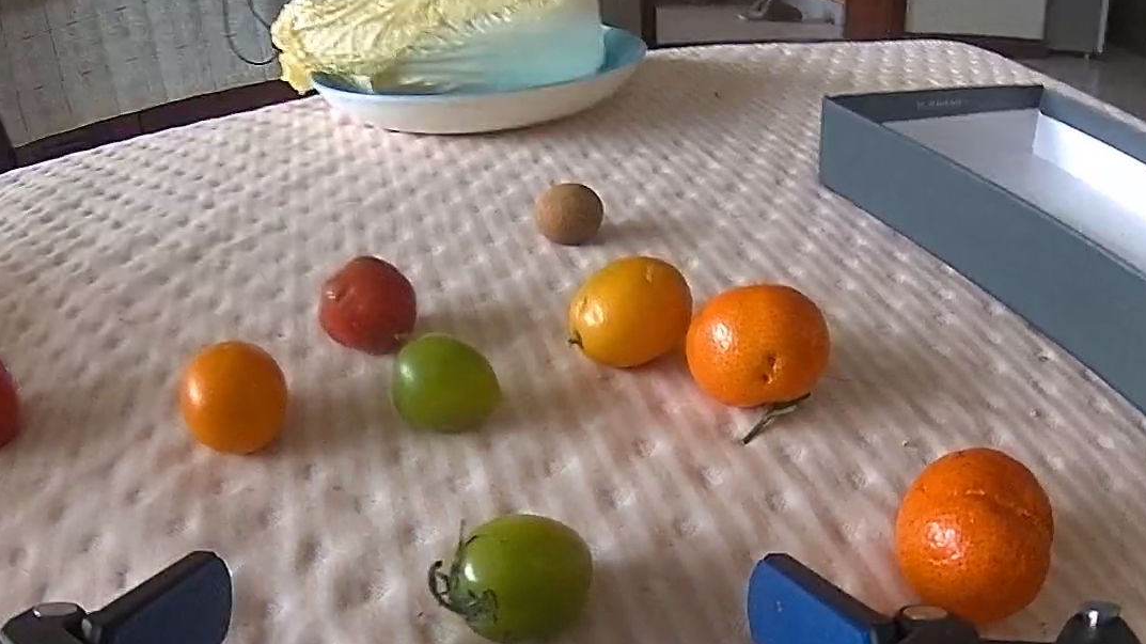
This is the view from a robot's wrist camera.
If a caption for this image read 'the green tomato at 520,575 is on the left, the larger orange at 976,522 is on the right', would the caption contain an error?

No.

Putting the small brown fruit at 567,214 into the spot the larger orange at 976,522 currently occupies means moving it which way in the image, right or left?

Right.

